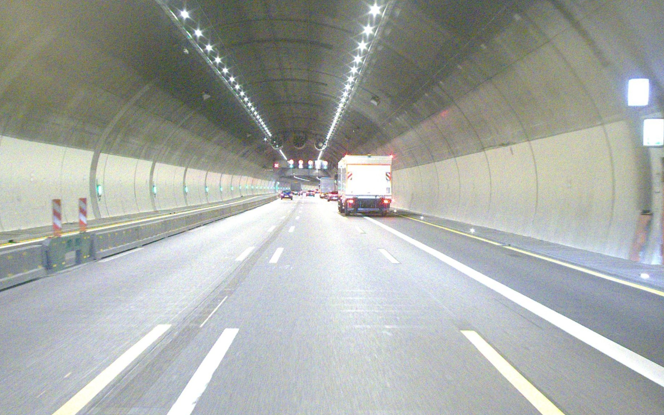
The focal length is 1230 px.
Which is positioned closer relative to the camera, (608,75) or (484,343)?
(484,343)

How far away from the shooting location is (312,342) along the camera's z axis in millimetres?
12233

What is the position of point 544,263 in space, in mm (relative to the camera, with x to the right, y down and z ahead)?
(4429, 1168, 25651)

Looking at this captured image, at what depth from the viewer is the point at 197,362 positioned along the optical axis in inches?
424

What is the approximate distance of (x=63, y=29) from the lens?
34.8 meters

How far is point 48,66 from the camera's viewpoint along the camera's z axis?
121 feet

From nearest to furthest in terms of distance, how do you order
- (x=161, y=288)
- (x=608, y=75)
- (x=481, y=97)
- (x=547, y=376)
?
(x=547, y=376) → (x=161, y=288) → (x=608, y=75) → (x=481, y=97)

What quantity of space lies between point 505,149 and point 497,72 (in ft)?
25.7

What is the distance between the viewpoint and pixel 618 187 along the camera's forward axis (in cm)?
2899

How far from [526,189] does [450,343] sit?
3042 cm

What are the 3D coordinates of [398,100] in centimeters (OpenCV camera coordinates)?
(359, -580, 6695)

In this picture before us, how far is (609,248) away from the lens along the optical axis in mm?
28903

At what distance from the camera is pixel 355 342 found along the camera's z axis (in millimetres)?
12256

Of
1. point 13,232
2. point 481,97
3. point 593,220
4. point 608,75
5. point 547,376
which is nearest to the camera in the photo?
point 547,376

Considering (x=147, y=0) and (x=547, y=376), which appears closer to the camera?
(x=547, y=376)

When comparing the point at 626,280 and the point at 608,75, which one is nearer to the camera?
the point at 626,280

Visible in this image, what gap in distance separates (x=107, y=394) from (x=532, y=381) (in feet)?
11.2

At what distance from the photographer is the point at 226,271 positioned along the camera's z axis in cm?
2219

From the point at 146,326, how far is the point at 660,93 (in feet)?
42.8

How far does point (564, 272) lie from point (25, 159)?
22.6m

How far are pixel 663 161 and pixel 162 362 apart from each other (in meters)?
16.5

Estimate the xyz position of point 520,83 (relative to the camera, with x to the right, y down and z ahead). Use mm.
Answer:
(5507, -3602, 35955)

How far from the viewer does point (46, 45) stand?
3506 centimetres
